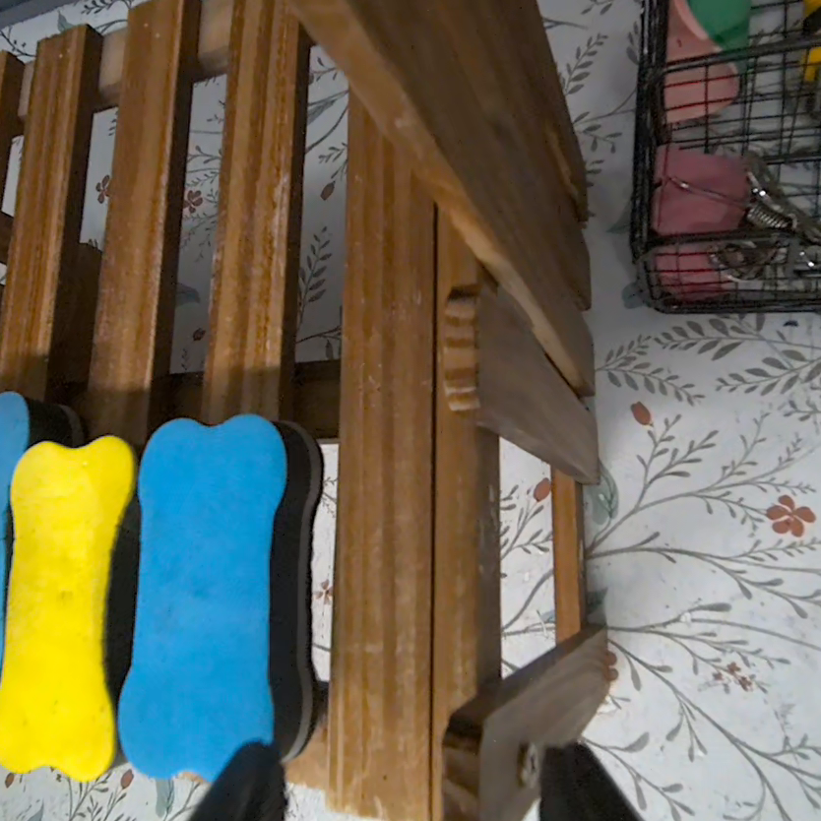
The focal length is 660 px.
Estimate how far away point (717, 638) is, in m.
0.255
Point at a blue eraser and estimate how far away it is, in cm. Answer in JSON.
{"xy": [221, 684], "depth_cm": 13.8}
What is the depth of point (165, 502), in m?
0.151
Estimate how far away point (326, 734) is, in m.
0.147
